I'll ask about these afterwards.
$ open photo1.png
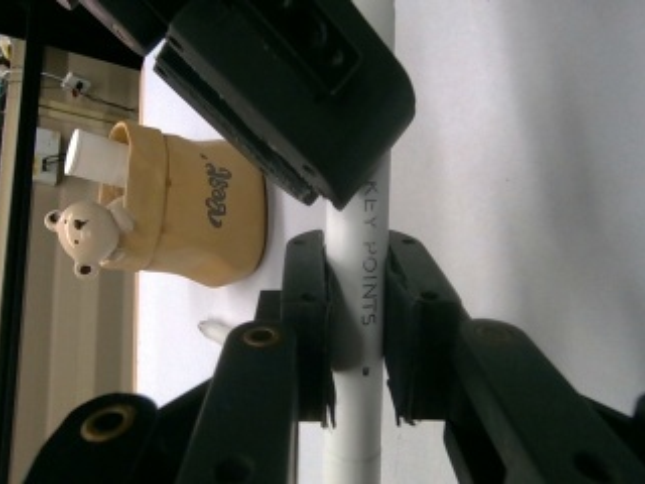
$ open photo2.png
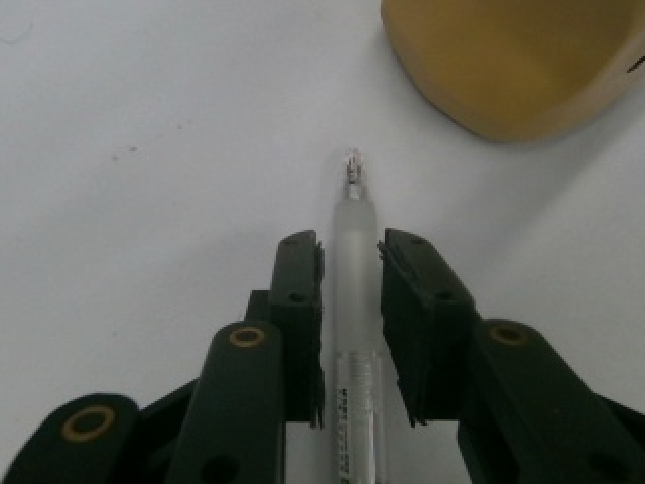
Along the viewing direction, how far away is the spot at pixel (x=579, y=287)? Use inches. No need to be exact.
Approximately 5 inches
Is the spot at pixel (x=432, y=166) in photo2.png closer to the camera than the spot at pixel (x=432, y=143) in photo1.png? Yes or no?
Yes
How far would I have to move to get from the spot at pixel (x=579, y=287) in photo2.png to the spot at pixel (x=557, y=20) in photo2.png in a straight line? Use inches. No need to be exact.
Approximately 3 inches
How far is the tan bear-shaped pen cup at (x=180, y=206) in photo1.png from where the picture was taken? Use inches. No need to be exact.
Approximately 8 inches
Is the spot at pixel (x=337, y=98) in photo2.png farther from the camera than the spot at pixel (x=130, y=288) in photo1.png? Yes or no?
No
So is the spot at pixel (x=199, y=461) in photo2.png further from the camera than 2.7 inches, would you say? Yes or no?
No
